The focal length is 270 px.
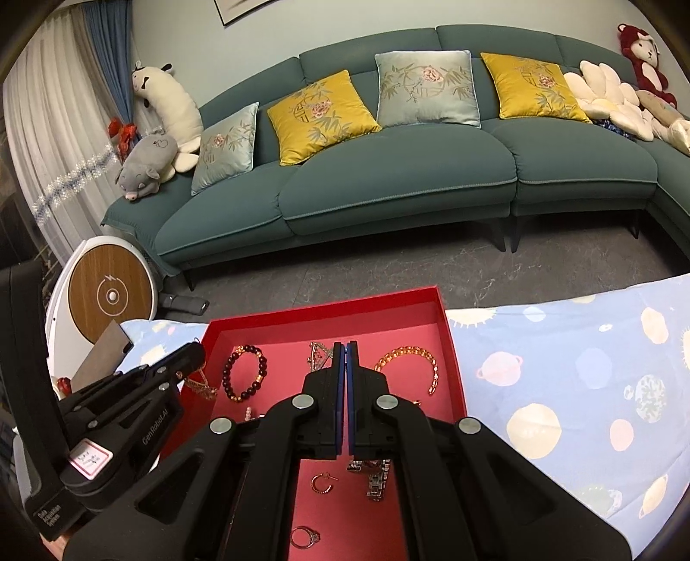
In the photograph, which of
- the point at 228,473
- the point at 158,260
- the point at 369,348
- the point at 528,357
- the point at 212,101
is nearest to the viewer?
the point at 228,473

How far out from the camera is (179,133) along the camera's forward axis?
1210 millimetres

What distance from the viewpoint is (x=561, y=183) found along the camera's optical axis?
1.680ft

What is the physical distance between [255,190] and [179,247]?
416 millimetres

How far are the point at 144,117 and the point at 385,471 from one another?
2189 mm

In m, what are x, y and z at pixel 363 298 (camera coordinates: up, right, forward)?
(-0.016, 0.015, 0.226)

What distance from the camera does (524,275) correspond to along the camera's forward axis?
0.701 metres

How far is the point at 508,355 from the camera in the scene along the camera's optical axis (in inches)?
7.49

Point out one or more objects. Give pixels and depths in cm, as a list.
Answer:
- pale blue planet-print cloth (560,367): 16.0 cm

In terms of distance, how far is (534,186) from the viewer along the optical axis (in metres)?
0.555

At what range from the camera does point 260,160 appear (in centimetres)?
113.0

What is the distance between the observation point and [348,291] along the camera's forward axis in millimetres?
901

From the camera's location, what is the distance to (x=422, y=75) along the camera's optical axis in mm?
767

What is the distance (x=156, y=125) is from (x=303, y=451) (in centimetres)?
211.4

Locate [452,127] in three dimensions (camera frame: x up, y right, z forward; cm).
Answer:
(51.9, 36.7, 74.6)

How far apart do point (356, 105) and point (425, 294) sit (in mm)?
1000

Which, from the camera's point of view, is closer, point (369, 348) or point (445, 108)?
point (369, 348)
